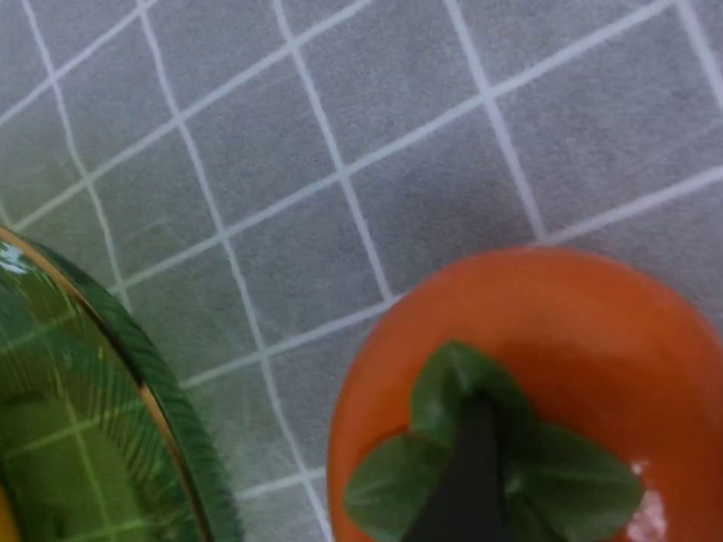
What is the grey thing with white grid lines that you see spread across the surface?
A checked cloth
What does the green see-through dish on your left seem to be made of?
Glass
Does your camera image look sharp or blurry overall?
Blurry
From where this photo was taken, how far away is the spot at (x=314, y=484)? Answer in m. Roughly is fine.
0.22m
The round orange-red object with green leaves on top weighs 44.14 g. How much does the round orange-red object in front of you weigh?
44.14 g
what depth is the persimmon @ (x=579, y=339) at
Answer in m. Roughly is fine.
0.11m
